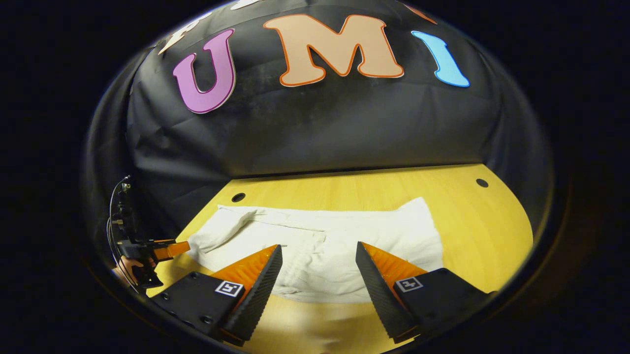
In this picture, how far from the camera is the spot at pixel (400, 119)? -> about 398 millimetres
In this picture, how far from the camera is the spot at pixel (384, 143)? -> about 460 millimetres
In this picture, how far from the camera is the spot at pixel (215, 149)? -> about 526 millimetres
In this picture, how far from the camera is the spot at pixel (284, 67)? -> about 315 millimetres
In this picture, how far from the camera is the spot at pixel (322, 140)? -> about 484 millimetres
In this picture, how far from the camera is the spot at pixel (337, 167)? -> about 558 millimetres
